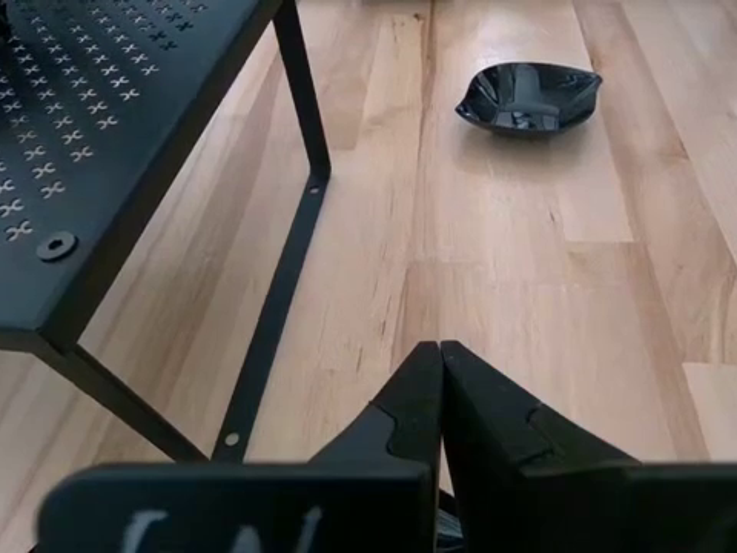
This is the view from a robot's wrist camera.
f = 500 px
The plate near (x=530, y=96) further away than the point at (x=33, y=456)? Reply YES or NO.
YES
How long would a straight line from the point at (x=616, y=441) to the plate near (x=530, y=96) be in metres?
0.249 m
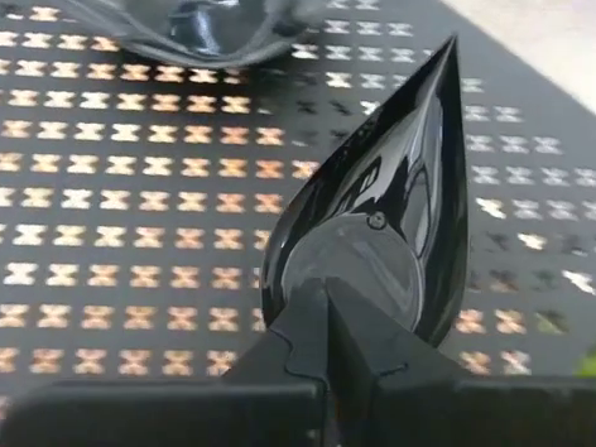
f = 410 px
How long would a straight line from the point at (x=366, y=337) to the point at (x=325, y=328) be in metres?
0.008 m
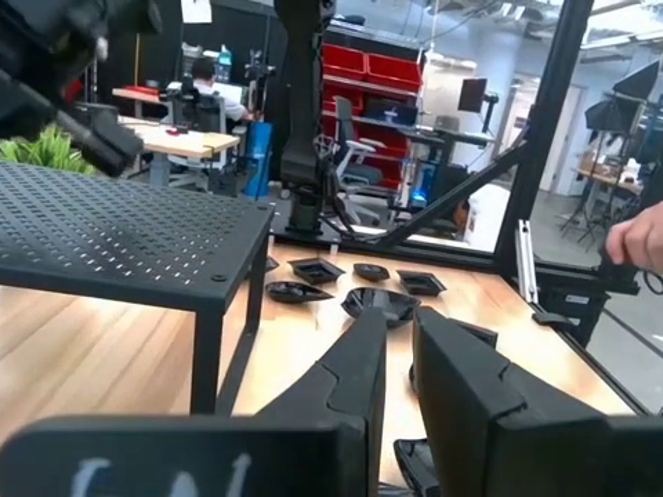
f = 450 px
How long would a straight line from the point at (x=243, y=66) to the point at (x=593, y=176) be in metres?
3.079 m
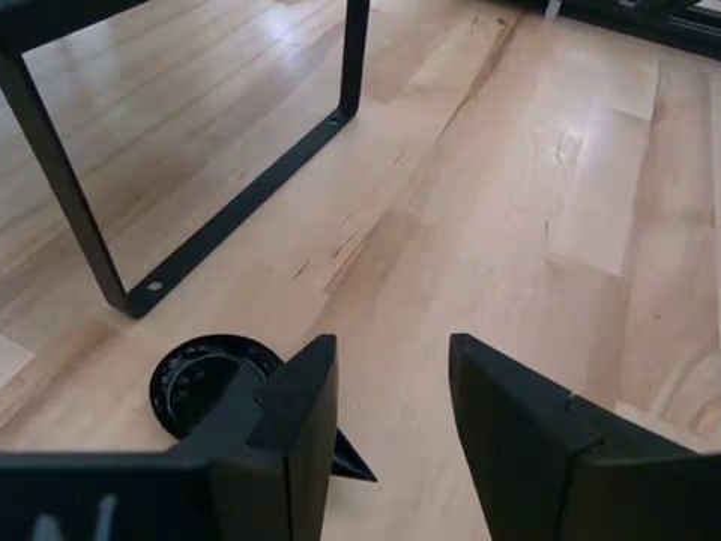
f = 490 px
How long would a straight line from the point at (x=648, y=136) to the teardrop plate near (x=202, y=382) be in metres?
0.370 m
